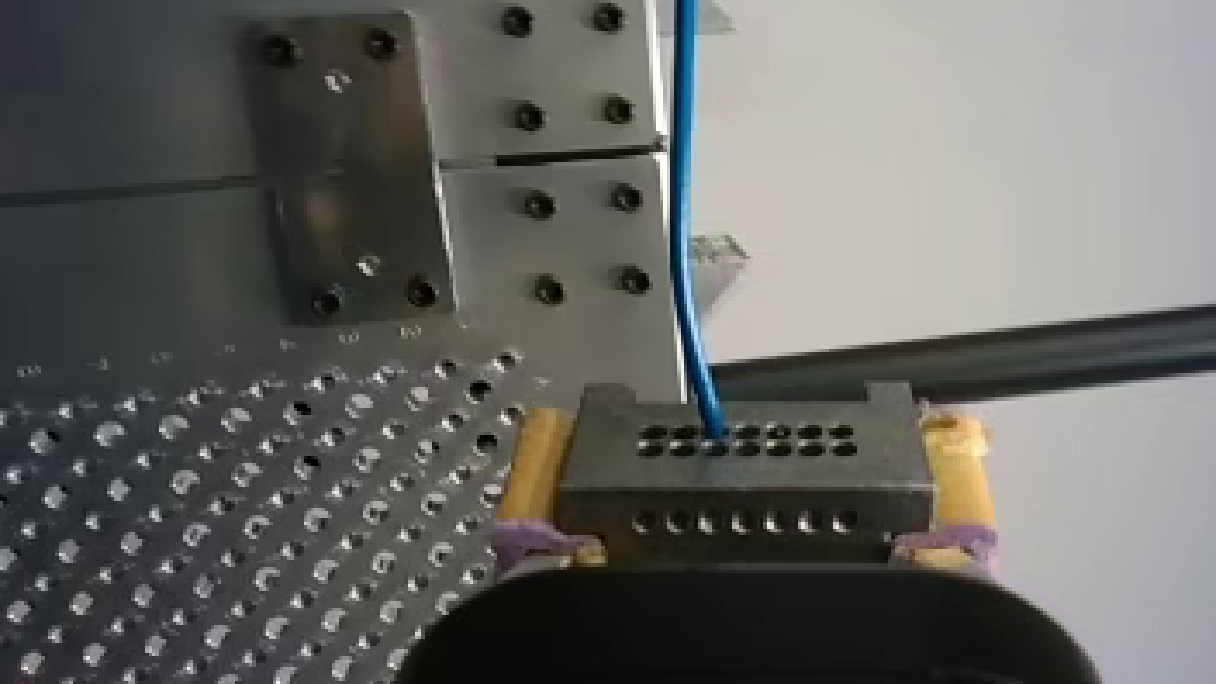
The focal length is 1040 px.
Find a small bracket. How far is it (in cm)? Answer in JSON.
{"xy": [333, 67], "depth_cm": 33.0}
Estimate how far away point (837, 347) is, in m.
0.43
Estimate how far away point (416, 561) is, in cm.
37.9
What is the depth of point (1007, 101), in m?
0.41
